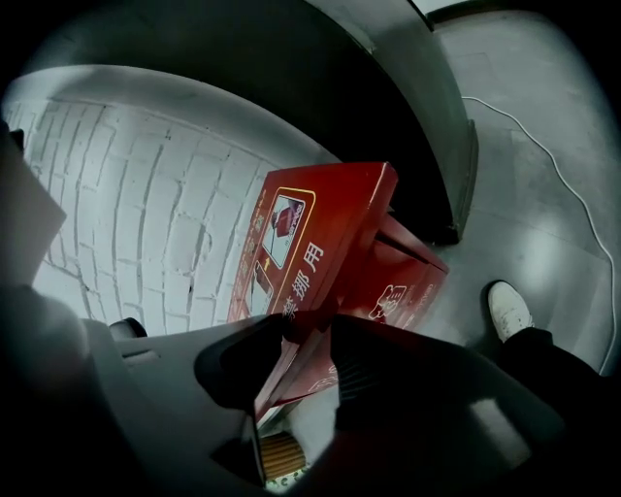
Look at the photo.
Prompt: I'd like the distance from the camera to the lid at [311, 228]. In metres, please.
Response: about 0.103 m

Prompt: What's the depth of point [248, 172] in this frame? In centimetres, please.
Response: about 25.3 cm

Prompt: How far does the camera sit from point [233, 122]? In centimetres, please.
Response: about 19.3 cm

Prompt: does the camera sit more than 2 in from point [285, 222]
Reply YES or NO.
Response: YES

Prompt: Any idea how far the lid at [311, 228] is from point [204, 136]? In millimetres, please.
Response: about 276 mm

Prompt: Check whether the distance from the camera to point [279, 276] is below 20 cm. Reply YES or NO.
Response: YES

